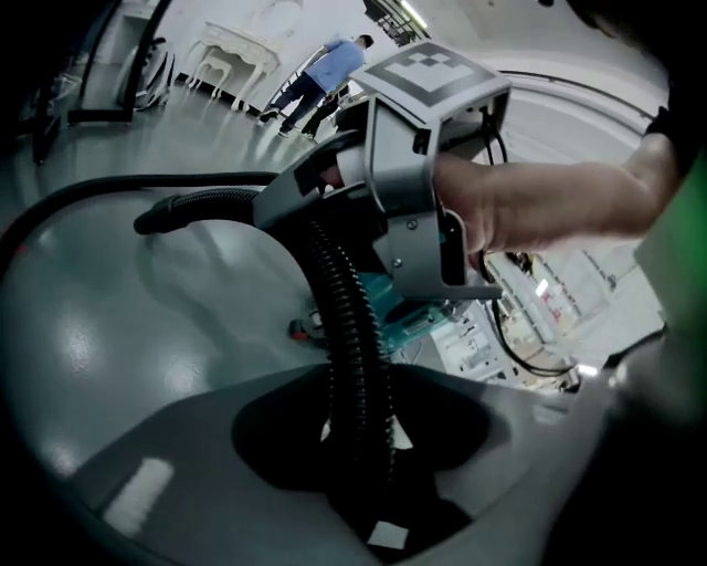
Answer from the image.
Okay, the surface at [441, 292] versus the surface at [229, 149]: which one's closer to the camera?
The surface at [441, 292]

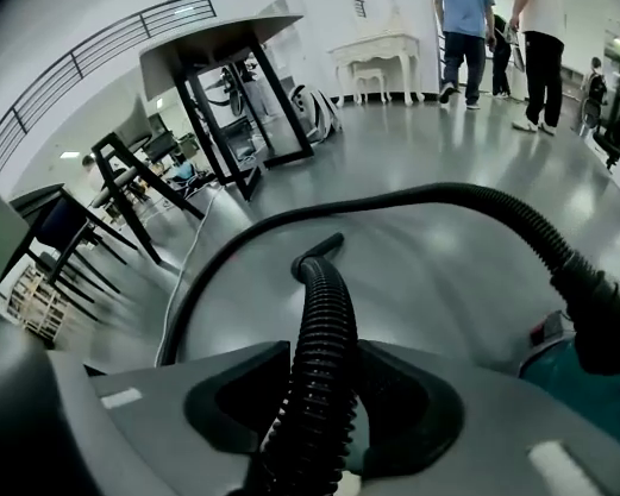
Okay, the surface at [315, 102] versus the surface at [383, 110]: which one's closer to the camera?
The surface at [315, 102]

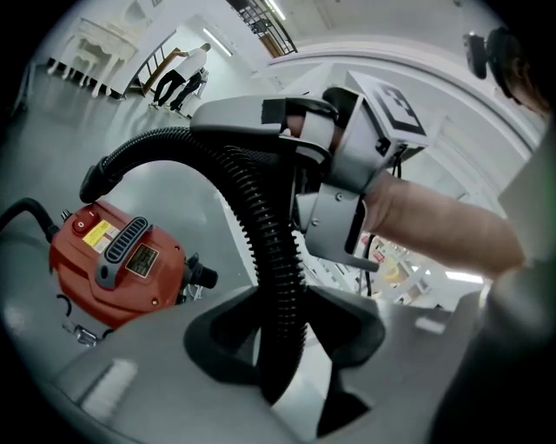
Okay, the surface at [221, 213] versus the surface at [221, 107]: which one's closer to the camera?
The surface at [221, 107]

